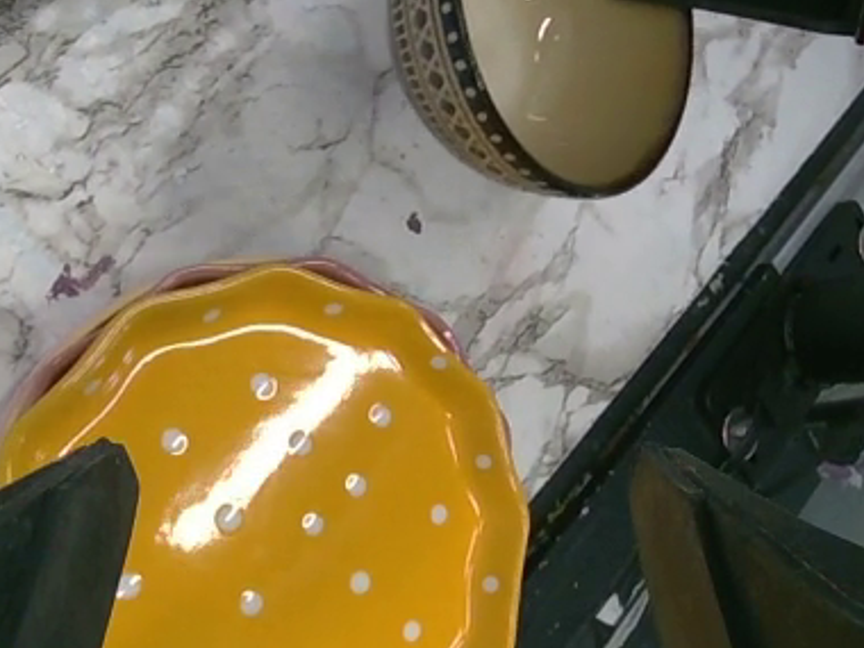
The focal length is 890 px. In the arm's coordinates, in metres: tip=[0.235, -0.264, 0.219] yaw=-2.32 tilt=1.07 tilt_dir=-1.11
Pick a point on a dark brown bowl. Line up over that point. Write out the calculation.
Dark brown bowl: at (553, 82)
Going straight down, the gripper lands at: (94, 452)
Offset right in the picture ≈ 0.122 m
Offset up in the picture ≈ 0.126 m
Picture right, in the arm's axes = (cos(yaw), sin(yaw)) = (cos(-2.32), sin(-2.32)) = (-0.681, -0.732)
Picture up, in the arm's axes = (-sin(yaw), cos(yaw)) = (0.732, -0.681)
Move = offset right × picture right + offset up × picture up = 0.122 × (-0.681, -0.732) + 0.126 × (0.732, -0.681) = (0.009, -0.175) m
Target = tip + move = (0.235, -0.264) + (0.009, -0.175) = (0.244, -0.439) m
Length of the move = √(0.009² + (-0.175)²) = 0.175 m
Lined up before moving (within 0.02 m)? 0.175 ≥ 0.02, so no
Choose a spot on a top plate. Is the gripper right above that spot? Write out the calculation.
Top plate: at (310, 635)
Going straight down, the gripper lands at: (94, 452)
Offset right in the picture ≈ 0.063 m
Offset up in the picture ≈ -0.063 m
Picture right, in the arm's axes = (cos(yaw), sin(yaw)) = (cos(-2.32), sin(-2.32)) = (-0.681, -0.732)
Picture up, in the arm's axes = (-sin(yaw), cos(yaw)) = (0.732, -0.681)
Move = offset right × picture right + offset up × picture up = 0.063 × (-0.681, -0.732) + (-0.063) × (0.732, -0.681) = (-0.089, -0.003) m
Target = tip + move = (0.235, -0.264) + (-0.089, -0.003) = (0.146, -0.267) m
Length of the move = √((-0.089)² + (-0.003)²) = 0.089 m
Lined up (within 0.02 m)? 0.089 ≥ 0.02, so no
